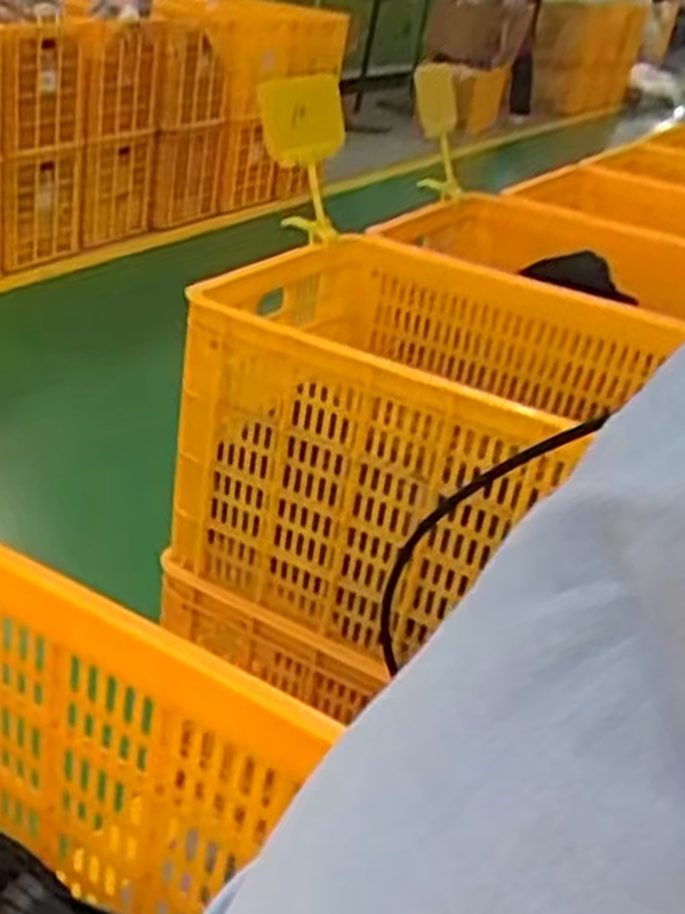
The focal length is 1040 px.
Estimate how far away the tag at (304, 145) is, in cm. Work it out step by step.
Endpoints: (296, 76), (321, 242)
True size ≈ 23.3 cm
Apparent size = √((321 − 296)² + (242 − 76)²) = 168 px
Depth = focal length × true size / apparent size = 1040 × 23.3 / 168 = 144.2 cm
